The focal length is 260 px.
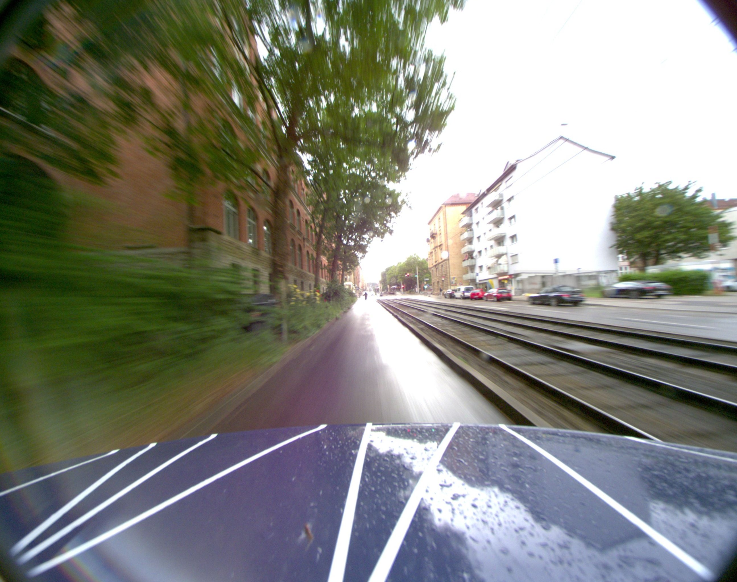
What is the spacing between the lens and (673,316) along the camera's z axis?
35.3 ft

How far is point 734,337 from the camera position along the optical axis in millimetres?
6555

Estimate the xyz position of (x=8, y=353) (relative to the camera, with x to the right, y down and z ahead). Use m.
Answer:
(-2.85, 0.47, 2.04)

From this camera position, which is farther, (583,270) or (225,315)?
(583,270)

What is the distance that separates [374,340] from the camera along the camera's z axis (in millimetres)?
8865

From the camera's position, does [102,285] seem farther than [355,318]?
No

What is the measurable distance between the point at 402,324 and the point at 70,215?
31.4 ft

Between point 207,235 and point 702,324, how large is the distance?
1975cm

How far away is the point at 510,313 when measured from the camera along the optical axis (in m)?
13.2

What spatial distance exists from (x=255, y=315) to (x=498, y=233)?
132 ft

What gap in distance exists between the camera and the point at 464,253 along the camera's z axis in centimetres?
5574

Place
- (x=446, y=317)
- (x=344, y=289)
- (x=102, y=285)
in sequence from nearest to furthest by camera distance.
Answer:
1. (x=102, y=285)
2. (x=446, y=317)
3. (x=344, y=289)

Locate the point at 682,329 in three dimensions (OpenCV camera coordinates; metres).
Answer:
(9.57, 1.09, 7.92)

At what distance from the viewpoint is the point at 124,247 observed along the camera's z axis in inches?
106

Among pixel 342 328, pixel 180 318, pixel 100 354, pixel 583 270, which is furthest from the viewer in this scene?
pixel 583 270

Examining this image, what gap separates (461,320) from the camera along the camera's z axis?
11.2 meters

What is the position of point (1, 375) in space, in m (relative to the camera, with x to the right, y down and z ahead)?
(-2.76, 0.61, 1.94)

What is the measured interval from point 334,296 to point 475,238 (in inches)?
1477

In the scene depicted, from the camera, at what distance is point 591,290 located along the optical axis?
26677mm

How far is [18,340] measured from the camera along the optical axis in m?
2.09

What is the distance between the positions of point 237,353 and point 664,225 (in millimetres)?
43937

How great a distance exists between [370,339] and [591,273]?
3780 cm
